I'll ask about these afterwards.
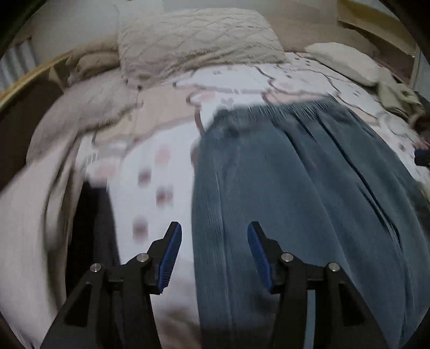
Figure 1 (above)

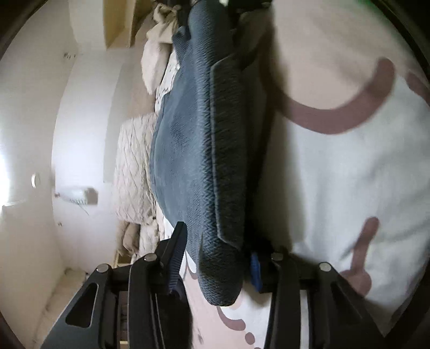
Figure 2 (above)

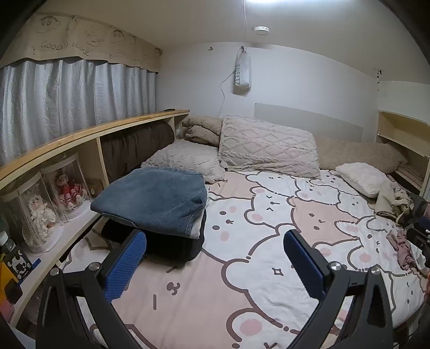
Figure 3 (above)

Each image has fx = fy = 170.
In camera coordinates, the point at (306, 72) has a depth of 38.9 inches.
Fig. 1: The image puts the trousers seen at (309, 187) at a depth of 7.3 inches.
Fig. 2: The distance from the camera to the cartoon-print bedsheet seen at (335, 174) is 2.4 inches.
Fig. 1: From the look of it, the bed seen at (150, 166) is 10.4 inches from the camera.
